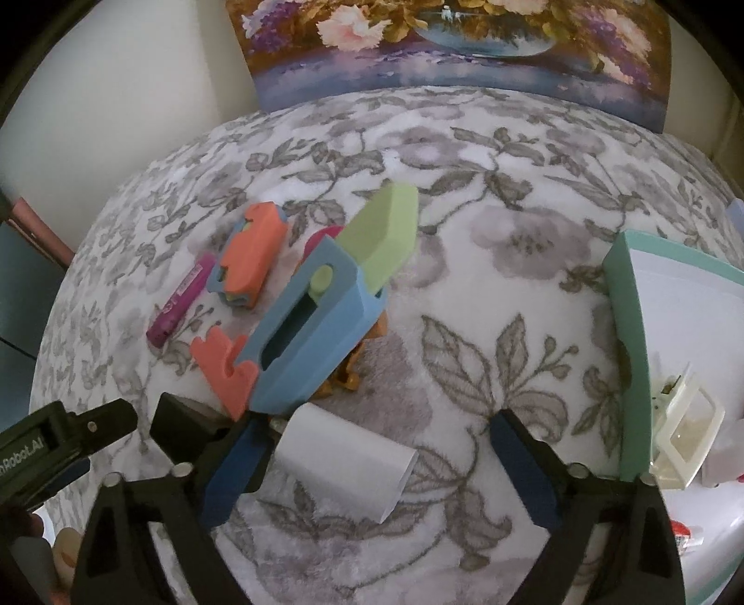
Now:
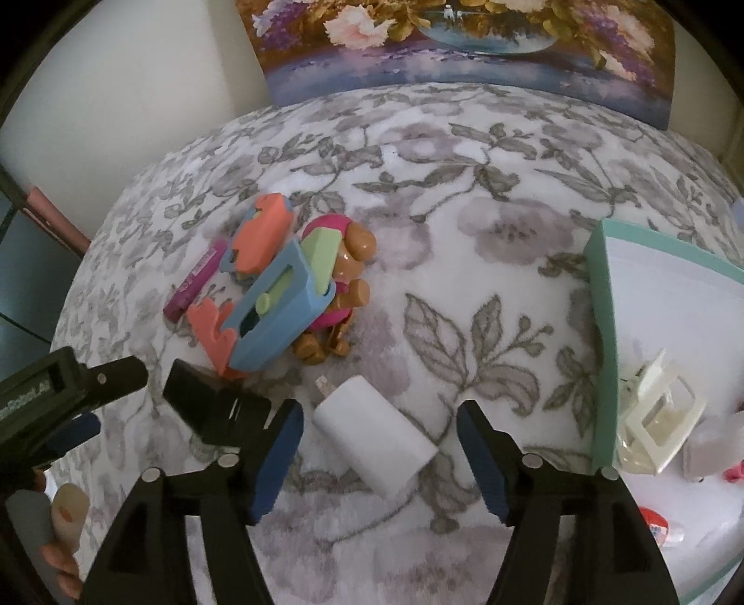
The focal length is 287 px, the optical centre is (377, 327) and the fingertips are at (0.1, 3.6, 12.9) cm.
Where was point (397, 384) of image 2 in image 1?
[418, 419]
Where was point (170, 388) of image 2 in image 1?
[160, 427]
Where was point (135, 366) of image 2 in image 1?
[124, 409]
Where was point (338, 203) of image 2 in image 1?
[337, 212]
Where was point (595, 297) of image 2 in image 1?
[619, 312]
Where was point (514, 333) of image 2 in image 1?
[539, 356]
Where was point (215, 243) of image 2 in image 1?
[201, 258]
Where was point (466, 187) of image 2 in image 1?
[477, 195]
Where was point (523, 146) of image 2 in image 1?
[530, 151]
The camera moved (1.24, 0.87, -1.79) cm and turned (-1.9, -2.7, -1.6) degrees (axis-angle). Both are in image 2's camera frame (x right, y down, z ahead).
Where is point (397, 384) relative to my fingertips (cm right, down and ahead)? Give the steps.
Same point in image 1: (418, 419)
Lens distortion: small
Corrected for the turn = (418, 419) rotated by (1.9, 2.7, 1.6) degrees = (429, 411)
Shift in x = 429 − 397 = 32 px
Pixels from centre = 429 − 377 = 52 px
Depth = (focal length × move right − pixels from centre × move ahead) / shift = (287 × 1.24 − 52 × (-1.79)) / 32 = (355.88 − (-93.08)) / 32 = 448.96 / 32 = 14.0 cm
Right of the camera = (x − centre x) × depth / focal length = (397 − 377) × 14.0 / 287 = 1.0 cm
Down from the camera = (y − centre y) × depth / focal length = (384 − 327) × 14.0 / 287 = 2.8 cm
From the fingertips = (right, down, depth) − fingertips = (1.0, 2.8, 14.0) − (0.1, 3.6, 12.9) = (0.9, -0.8, 1.1) cm
Is that point where the fingertips would close? maybe
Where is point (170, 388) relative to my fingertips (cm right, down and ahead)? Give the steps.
Same point in image 1: (160, 427)
Lens distortion: too large to triangulate
Depth by eye ≈ 12.5 cm
Right of the camera ≈ -11.3 cm
Down from the camera ≈ 3.3 cm
From the fingertips = (right, down, depth) − fingertips = (-11.3, 3.3, 12.5) − (0.1, 3.6, 12.9) = (-11.4, -0.3, -0.4) cm
Is that point where the fingertips would close? no
